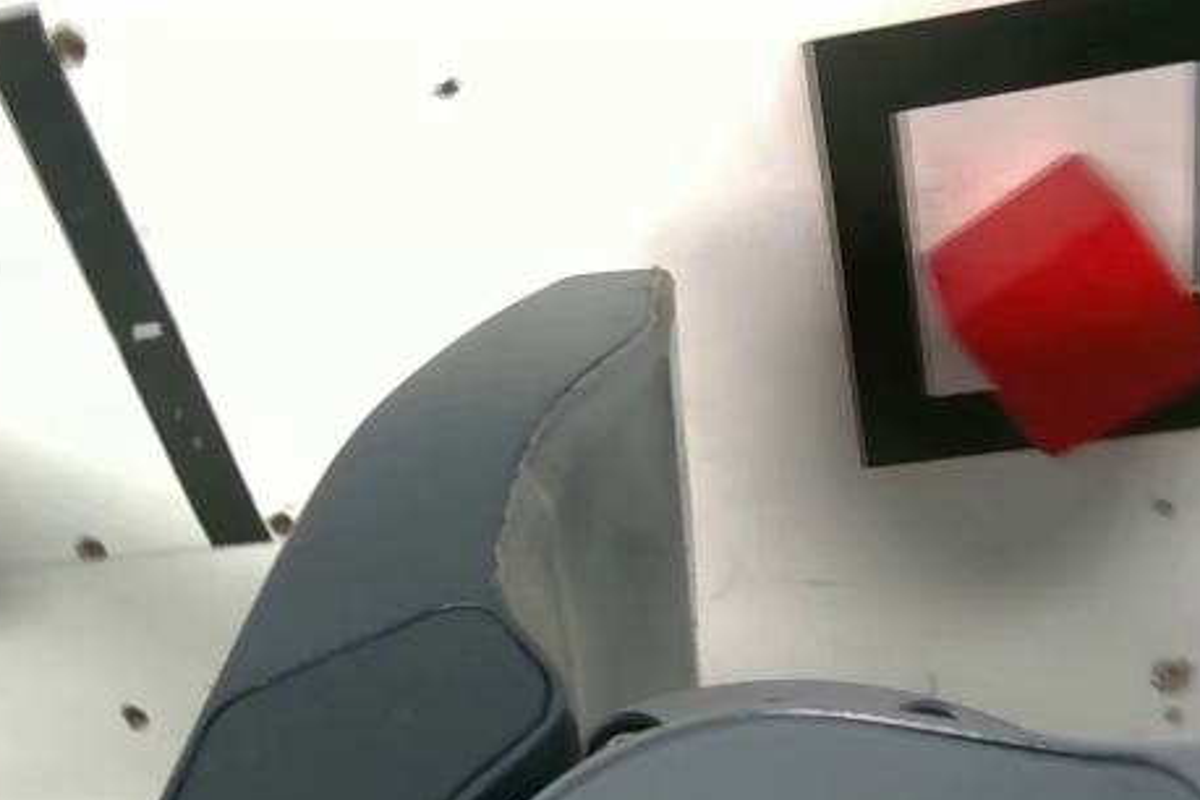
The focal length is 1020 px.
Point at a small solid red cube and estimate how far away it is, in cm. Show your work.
Pixel: (1062, 296)
Edges: (999, 205), (1145, 413)
Size in the image = √((1145 − 999)² + (413 − 205)²) = 254 px
Actual size ≈ 5.3 cm
Distance from the camera = focal length × actual size ÷ size in the image = 1020 × 5.3 ÷ 254 = 21.3 cm
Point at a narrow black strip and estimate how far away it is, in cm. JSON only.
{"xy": [9, 40], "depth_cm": 23.7}
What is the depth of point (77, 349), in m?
0.272
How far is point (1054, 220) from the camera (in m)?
0.201
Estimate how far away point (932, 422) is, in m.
0.253
